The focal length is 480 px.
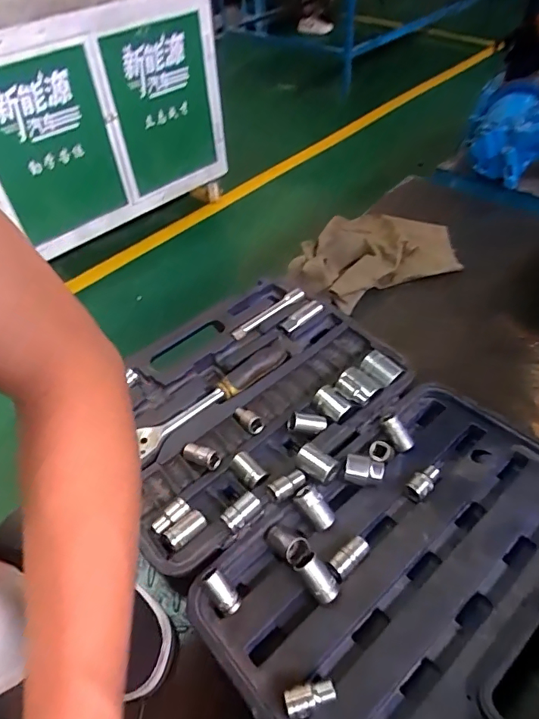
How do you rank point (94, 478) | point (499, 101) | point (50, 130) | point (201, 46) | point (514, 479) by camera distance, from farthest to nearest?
point (201, 46) → point (50, 130) → point (499, 101) → point (514, 479) → point (94, 478)

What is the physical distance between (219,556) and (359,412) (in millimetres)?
218

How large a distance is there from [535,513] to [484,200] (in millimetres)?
675

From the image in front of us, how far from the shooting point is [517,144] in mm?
847

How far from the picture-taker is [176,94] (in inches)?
73.65

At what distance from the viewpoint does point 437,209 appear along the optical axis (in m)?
0.956

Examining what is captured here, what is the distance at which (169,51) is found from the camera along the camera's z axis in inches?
67.86

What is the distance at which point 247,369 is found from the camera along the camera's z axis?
1.941 feet

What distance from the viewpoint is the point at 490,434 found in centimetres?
52.7

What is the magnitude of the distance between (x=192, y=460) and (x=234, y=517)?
0.097 meters

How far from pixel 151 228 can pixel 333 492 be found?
2.175 meters

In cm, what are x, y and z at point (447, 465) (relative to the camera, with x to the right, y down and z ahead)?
(19.2, 11.5, 51.5)

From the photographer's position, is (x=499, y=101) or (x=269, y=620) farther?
(x=499, y=101)

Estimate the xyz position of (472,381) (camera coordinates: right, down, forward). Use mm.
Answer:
(273, 29, 641)

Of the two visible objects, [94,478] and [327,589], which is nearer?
[94,478]

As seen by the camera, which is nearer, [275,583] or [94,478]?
[94,478]

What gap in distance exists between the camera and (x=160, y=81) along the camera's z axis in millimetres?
1780

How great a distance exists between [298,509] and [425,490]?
0.424ft

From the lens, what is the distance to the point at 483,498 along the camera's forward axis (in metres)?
0.483

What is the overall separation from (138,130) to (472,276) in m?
1.572

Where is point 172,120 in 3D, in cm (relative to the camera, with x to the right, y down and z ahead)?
(-38.9, -95.5, 190.1)

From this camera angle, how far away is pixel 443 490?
492 mm

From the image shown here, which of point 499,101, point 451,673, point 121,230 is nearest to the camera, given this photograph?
point 451,673
